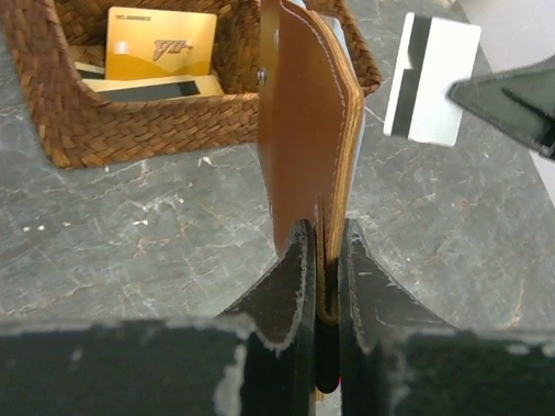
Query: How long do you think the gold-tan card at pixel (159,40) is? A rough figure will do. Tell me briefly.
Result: Around 8 centimeters long.
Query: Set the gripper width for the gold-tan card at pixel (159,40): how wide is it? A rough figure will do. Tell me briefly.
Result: Maybe 5 centimeters.
